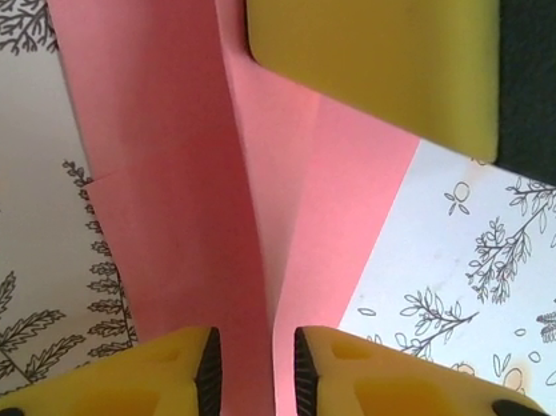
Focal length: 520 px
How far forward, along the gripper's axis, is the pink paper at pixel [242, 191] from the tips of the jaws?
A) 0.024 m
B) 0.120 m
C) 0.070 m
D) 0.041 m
A
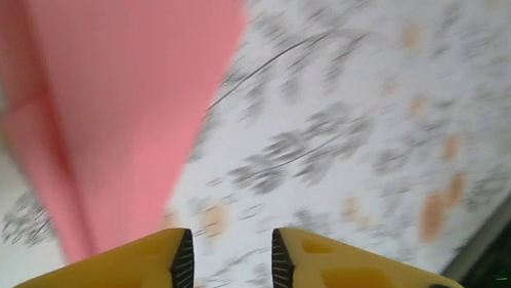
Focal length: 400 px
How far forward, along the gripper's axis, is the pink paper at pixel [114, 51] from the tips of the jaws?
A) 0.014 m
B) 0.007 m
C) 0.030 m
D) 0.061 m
D
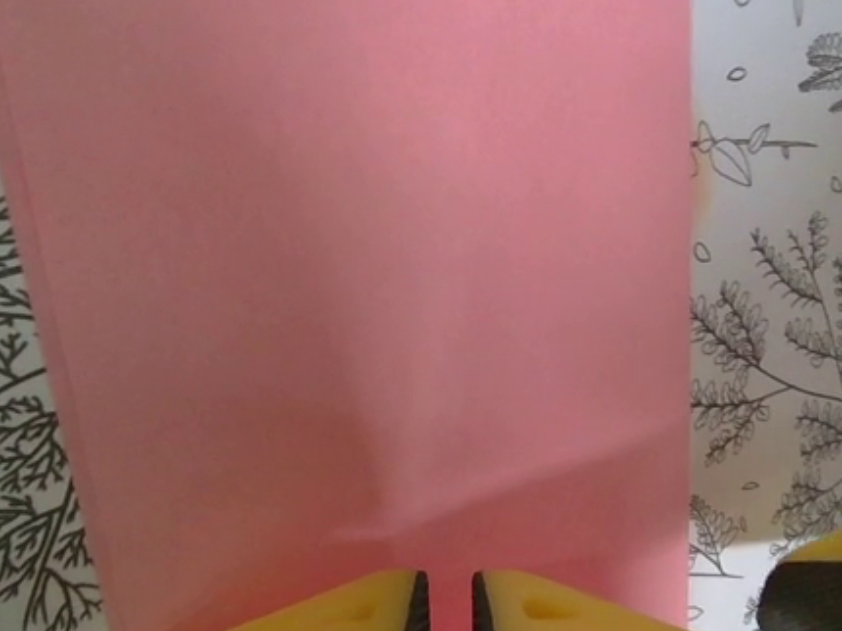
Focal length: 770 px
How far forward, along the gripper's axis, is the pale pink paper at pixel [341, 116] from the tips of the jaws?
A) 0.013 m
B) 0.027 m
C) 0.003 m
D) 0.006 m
B
